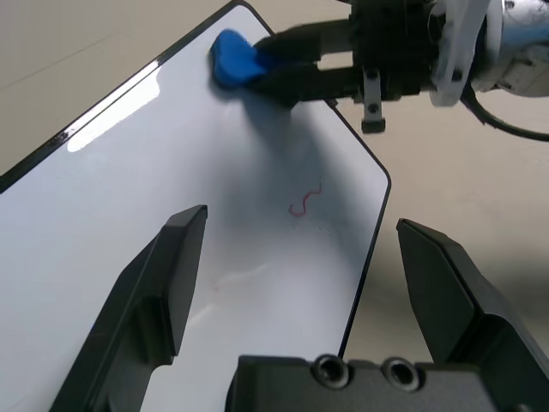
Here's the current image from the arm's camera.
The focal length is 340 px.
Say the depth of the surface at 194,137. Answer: 23.5 cm
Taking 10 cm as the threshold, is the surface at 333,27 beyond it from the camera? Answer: Yes
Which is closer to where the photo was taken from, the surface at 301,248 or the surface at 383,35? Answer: The surface at 383,35
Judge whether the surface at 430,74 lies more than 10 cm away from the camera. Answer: Yes
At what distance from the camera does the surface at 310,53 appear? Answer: 24.5 cm
